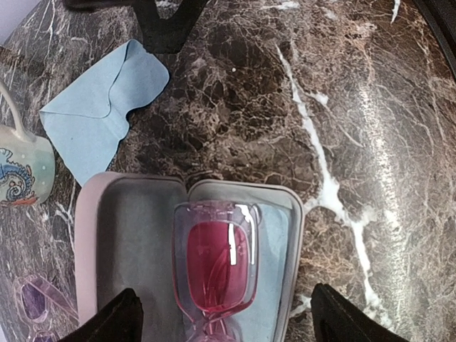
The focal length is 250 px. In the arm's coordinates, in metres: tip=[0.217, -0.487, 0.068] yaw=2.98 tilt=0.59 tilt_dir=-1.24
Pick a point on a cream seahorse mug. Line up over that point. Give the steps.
Cream seahorse mug: at (27, 160)
Spot straight below the gripper: (245, 278)
Error right in the image ≈ -0.193 m
Error up in the image ≈ 0.075 m
Image right, in the arm's axes = (cos(yaw), sin(yaw)) = (cos(2.98), sin(2.98)) = (-0.987, 0.161)
Image up, in the arm's axes = (-sin(yaw), cos(yaw)) = (-0.161, -0.987)
Move = error right * image right + error up * image up = -0.193 * (-0.987, 0.161) + 0.075 * (-0.161, -0.987) = (0.178, -0.105) m
New position = tip + move = (0.217, -0.487) + (0.178, -0.105) = (0.395, -0.592) m
Distance to move = sqrt(0.178^2 + (-0.105)^2) = 0.207 m
Lined up already (within 0.02 m)? 0.207 >= 0.02, so no
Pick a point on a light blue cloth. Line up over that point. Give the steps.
Light blue cloth: at (84, 121)
Spot straight below the gripper: (245, 278)
Error right in the image ≈ -0.149 m
Error up in the image ≈ 0.112 m
Image right, in the arm's axes = (cos(yaw), sin(yaw)) = (cos(2.98), sin(2.98)) = (-0.987, 0.161)
Image up, in the arm's axes = (-sin(yaw), cos(yaw)) = (-0.161, -0.987)
Move = error right * image right + error up * image up = -0.149 * (-0.987, 0.161) + 0.112 * (-0.161, -0.987) = (0.129, -0.135) m
New position = tip + move = (0.217, -0.487) + (0.129, -0.135) = (0.346, -0.622) m
Distance to move = sqrt(0.129^2 + (-0.135)^2) = 0.187 m
Lined up already (within 0.02 m)? 0.187 >= 0.02, so no
